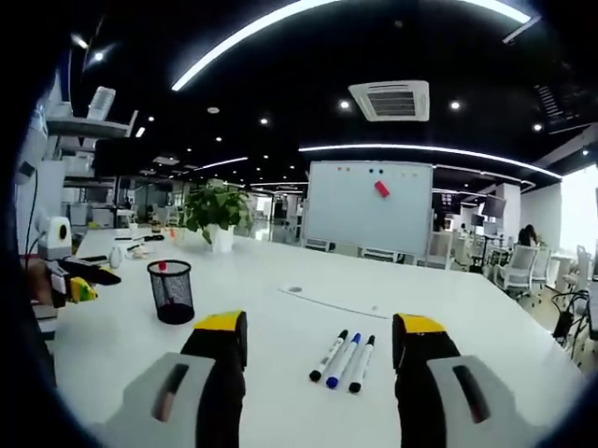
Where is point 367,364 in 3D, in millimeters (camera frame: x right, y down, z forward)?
(80, 199, 231)

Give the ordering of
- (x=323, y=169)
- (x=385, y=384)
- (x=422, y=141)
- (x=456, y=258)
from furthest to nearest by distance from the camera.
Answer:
(x=456, y=258) > (x=422, y=141) > (x=323, y=169) > (x=385, y=384)

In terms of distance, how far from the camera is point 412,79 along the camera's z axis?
58.43 inches

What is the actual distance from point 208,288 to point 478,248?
186.72 inches

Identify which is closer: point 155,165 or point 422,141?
point 422,141

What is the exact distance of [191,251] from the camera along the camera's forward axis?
2.607 feet

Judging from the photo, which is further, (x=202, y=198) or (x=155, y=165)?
(x=155, y=165)

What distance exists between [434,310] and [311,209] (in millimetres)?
1189

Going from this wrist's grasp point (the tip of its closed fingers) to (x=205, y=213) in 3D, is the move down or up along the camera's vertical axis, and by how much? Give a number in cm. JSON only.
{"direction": "up", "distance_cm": 12.3}

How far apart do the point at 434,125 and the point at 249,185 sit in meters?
4.529

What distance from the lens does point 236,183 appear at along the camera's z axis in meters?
5.136

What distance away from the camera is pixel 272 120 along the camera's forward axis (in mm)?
3204

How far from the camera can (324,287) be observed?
0.570m

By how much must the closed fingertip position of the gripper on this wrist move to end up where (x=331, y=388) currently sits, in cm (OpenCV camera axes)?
(1.1, 14.3, 5.7)

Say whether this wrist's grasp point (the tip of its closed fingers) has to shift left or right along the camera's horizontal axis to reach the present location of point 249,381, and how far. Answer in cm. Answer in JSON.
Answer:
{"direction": "left", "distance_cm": 9.0}

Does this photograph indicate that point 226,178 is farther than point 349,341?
Yes

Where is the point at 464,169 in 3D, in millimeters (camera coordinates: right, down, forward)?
(4008, -1573, 3902)

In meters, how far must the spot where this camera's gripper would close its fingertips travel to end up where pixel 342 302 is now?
0.364

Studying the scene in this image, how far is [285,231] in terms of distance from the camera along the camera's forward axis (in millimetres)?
4728

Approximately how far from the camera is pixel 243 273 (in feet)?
2.042

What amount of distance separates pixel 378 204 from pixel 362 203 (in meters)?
0.118

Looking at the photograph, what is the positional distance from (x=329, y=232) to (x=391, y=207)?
1.563 feet

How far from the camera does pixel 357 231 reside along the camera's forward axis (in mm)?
1338

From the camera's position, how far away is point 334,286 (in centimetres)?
58.4

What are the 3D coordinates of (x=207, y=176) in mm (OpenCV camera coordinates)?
(-3092, -1532, 5081)

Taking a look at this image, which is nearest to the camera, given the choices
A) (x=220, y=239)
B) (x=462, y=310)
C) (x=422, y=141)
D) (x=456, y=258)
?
(x=462, y=310)

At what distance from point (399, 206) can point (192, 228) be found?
3.901ft
